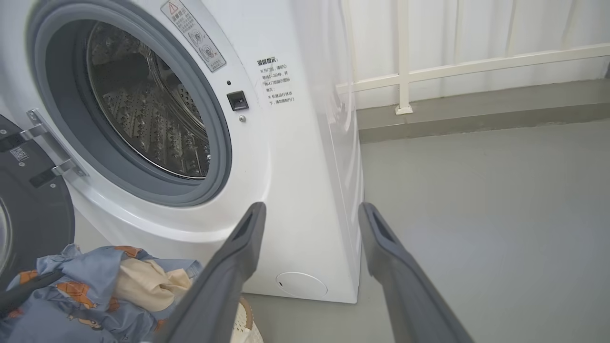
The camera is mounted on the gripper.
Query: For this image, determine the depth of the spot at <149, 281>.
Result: I'd estimate 27.5 centimetres.
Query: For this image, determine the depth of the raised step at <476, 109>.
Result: I'd estimate 88.0 centimetres.
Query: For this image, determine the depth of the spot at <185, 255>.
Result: I'd estimate 48.7 centimetres.
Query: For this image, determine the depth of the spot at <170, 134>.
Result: I'd estimate 57.4 centimetres.
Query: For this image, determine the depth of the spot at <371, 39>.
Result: I'd estimate 86.4 centimetres.
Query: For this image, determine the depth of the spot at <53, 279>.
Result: I'd estimate 24.3 centimetres.
